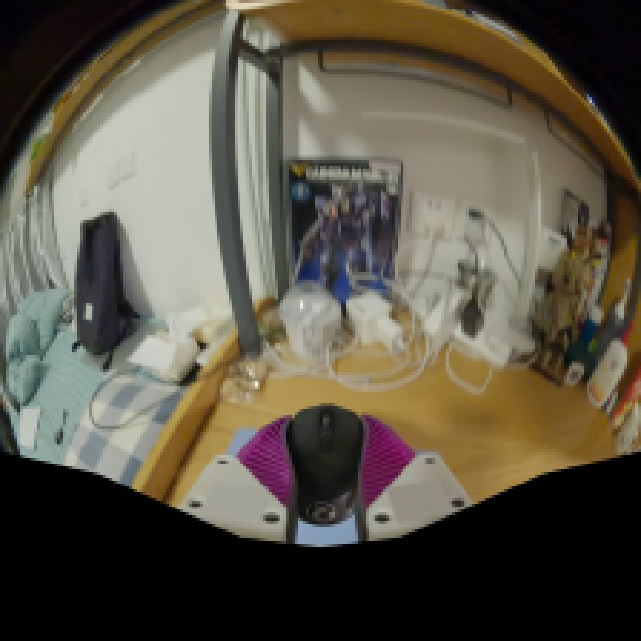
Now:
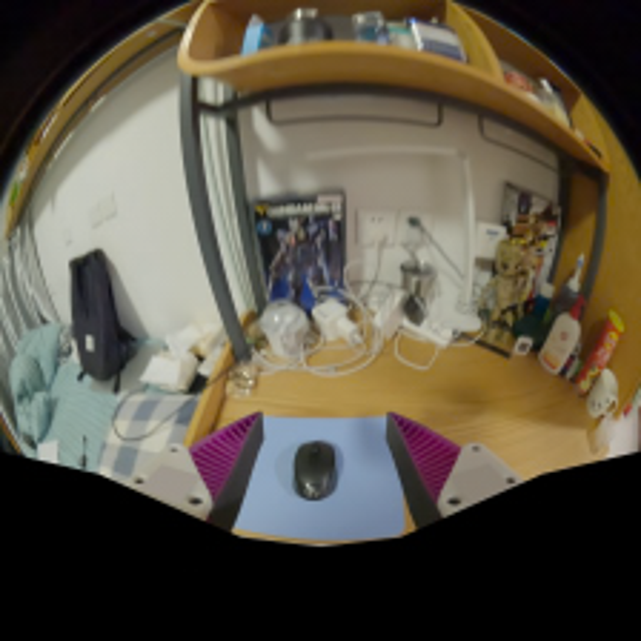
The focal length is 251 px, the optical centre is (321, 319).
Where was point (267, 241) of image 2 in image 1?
[302, 210]
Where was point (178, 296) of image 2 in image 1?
[190, 272]
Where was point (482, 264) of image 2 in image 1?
[539, 276]
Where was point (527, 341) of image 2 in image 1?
[579, 370]
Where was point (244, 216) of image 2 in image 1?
[277, 181]
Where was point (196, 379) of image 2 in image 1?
[192, 369]
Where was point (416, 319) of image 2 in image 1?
[472, 329]
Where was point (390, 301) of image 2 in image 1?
[444, 304]
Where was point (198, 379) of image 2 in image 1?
[195, 369]
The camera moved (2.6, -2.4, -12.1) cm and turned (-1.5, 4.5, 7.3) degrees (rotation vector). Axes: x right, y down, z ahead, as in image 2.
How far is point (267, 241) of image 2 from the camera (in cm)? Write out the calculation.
In image 1: (302, 210)
Lens distortion: too large to triangulate
Depth by eye ≈ 51.1 cm
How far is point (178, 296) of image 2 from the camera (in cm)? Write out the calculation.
In image 1: (190, 272)
Lens distortion: too large to triangulate
Depth by eye ≈ 73.1 cm
